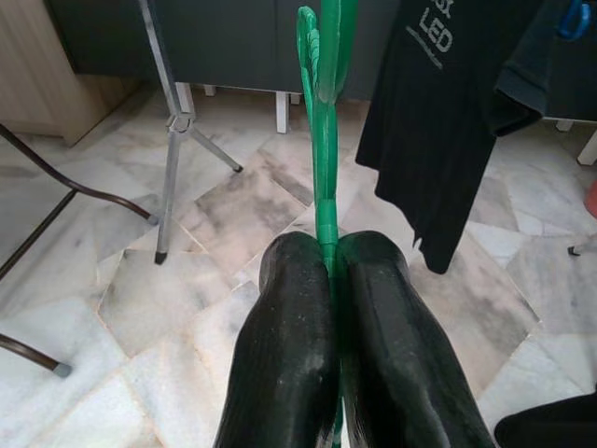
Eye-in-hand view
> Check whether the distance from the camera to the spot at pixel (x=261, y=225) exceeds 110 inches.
Nope
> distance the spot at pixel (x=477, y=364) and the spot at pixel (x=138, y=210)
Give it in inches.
Around 39 inches
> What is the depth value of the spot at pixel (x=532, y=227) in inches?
Around 45 inches
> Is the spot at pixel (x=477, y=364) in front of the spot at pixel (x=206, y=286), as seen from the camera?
Yep
